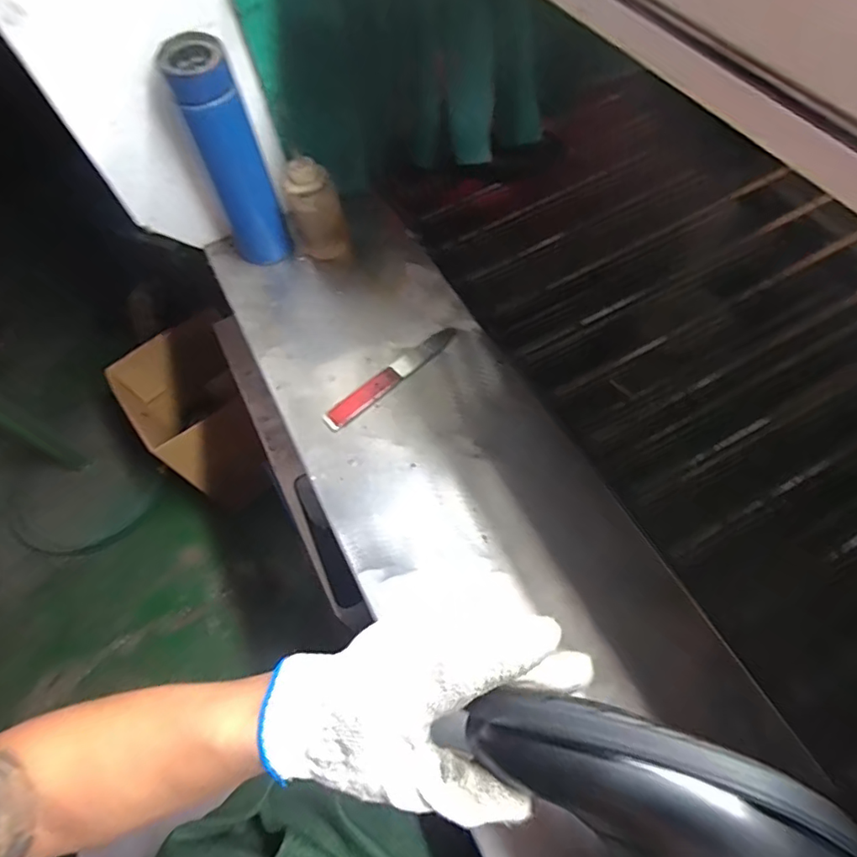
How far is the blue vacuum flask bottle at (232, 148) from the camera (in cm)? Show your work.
Edge pixels: (177, 34), (279, 263)
Physical span ≈ 26.6 cm
Span in pixels = √((279 − 177)² + (263 − 34)²) = 251 px
Focal length ≈ 540 px
Depth = focal length × physical span / span in pixels = 540 × 26.6 / 251 = 57.2 cm
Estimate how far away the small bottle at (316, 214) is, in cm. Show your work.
Edge pixels: (296, 157), (334, 260)
Physical span ≈ 12.4 cm
Span in pixels = √((334 − 296)² + (260 − 157)²) = 110 px
Depth = focal length × physical span / span in pixels = 540 × 12.4 / 110 = 60.9 cm
